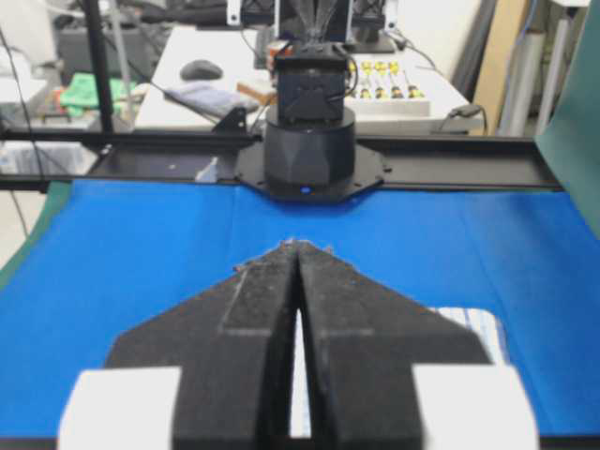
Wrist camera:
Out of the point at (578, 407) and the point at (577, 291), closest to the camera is the point at (578, 407).
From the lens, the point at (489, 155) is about 36.5 inches away.
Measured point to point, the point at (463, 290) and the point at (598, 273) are 6.2 inches apart.
